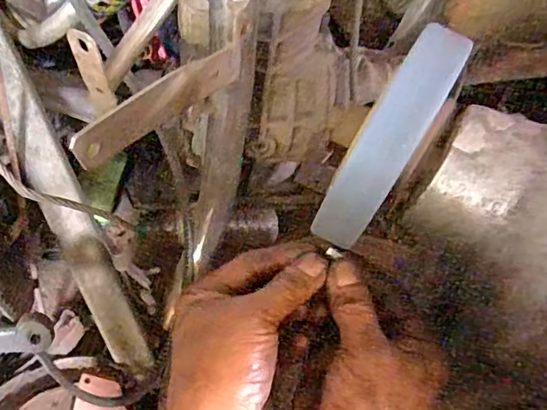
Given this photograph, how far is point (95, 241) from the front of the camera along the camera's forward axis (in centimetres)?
62.5

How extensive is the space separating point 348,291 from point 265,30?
37.7 cm

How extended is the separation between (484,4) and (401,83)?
0.725 metres

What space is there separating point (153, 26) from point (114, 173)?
358 mm

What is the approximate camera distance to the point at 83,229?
0.612 metres

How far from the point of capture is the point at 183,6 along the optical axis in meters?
0.627

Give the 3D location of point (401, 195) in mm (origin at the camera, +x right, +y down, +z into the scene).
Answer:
(68, -5, 316)

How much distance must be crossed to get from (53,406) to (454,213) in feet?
1.921

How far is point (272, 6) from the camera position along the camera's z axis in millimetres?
580

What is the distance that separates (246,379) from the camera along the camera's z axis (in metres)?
0.274

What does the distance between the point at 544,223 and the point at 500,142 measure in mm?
46

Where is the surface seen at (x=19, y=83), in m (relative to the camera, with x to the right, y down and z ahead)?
(-0.289, -0.139, 0.562)

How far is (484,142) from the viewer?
0.940 feet

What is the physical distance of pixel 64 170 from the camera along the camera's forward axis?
0.606 metres

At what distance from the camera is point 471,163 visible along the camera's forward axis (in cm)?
28.5

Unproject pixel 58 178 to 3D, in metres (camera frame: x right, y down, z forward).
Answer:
(-0.258, -0.032, 0.601)

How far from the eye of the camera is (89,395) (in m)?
0.651

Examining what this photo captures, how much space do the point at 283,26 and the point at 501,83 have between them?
49.1 cm

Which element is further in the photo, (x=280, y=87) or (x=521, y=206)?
(x=280, y=87)

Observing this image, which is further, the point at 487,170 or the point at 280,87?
the point at 280,87
